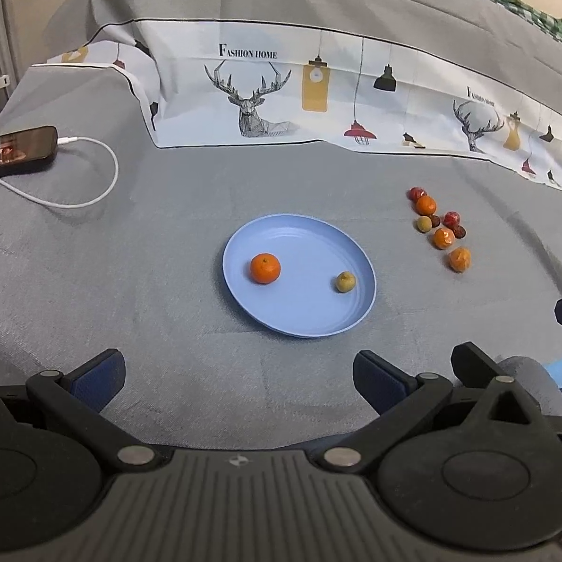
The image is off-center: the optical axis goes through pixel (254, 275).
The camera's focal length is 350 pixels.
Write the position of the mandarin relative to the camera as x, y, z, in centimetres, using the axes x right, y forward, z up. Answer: (2.9, 42.3, -0.2)
